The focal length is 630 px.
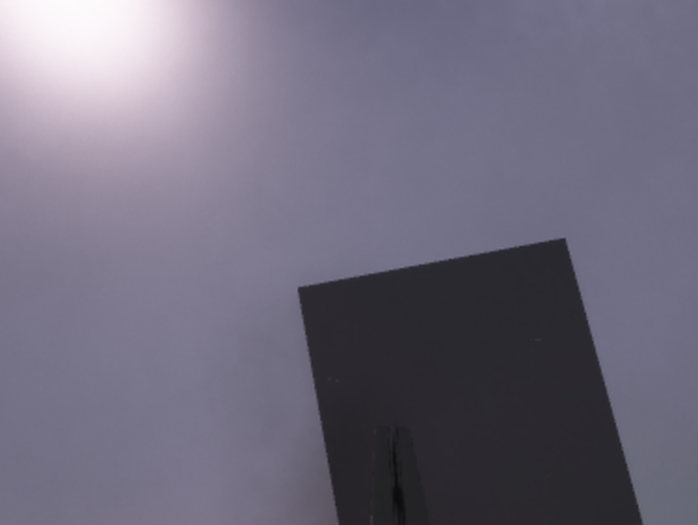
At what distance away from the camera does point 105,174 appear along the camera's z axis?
216 mm

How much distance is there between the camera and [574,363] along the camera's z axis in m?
0.20

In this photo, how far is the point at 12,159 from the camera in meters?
0.21

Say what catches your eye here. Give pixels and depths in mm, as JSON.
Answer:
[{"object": "tile", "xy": [469, 403], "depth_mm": 201}]

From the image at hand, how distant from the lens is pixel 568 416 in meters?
0.20

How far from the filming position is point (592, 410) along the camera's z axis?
0.20m

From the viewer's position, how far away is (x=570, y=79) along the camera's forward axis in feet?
0.75

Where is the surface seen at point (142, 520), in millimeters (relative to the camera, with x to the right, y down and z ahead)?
(-64, 79, 198)

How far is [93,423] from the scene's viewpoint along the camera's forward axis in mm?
202

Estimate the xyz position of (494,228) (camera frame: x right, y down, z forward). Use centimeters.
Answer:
(5.0, -1.2, 21.7)

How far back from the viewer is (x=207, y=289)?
0.21 metres
